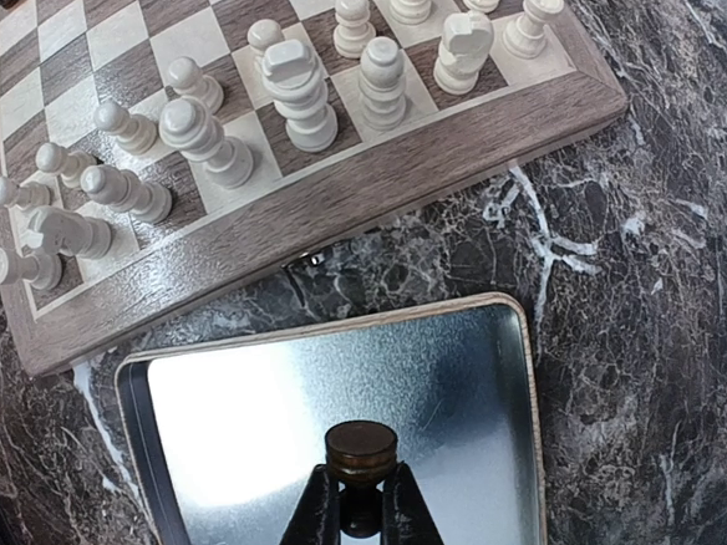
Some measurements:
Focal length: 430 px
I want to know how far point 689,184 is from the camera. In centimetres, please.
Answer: Depth: 16.7 cm.
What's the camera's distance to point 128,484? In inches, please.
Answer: Roughly 6.5 in from the viewpoint.
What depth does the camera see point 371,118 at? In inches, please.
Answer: It's 5.5 in away.
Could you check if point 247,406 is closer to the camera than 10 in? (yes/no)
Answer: Yes
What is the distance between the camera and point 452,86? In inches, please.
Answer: 5.6 in from the camera.
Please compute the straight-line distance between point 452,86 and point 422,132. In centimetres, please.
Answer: About 2.1 cm.
